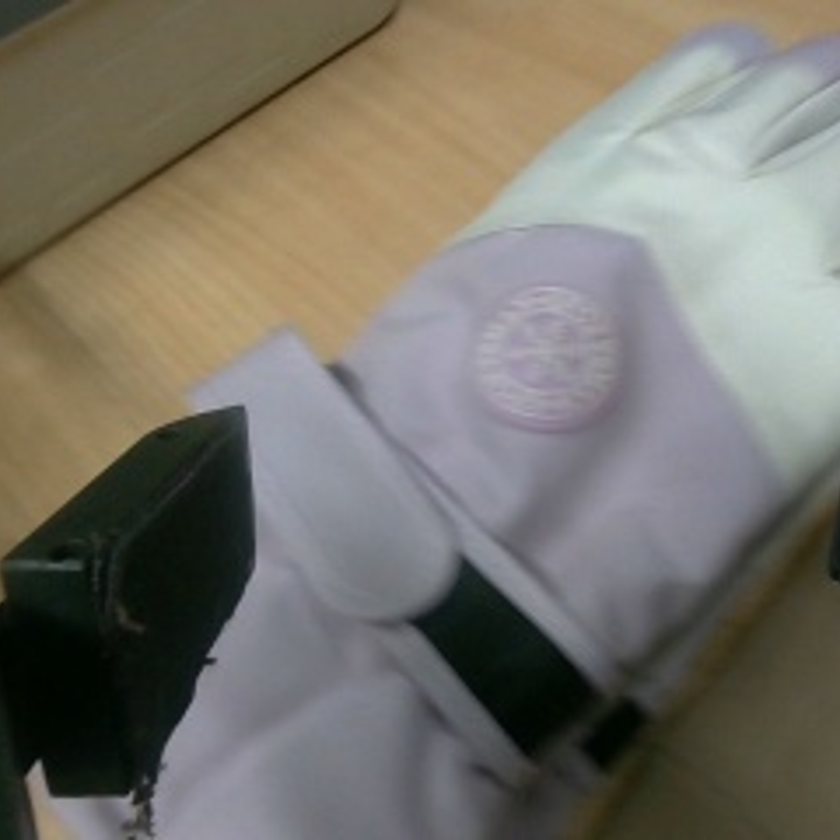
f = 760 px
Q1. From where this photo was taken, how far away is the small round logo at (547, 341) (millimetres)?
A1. 148

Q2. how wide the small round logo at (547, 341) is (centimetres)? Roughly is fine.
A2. 3

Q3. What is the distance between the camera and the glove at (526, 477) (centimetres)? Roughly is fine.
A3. 14

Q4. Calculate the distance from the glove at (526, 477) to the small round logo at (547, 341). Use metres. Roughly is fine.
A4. 0.03

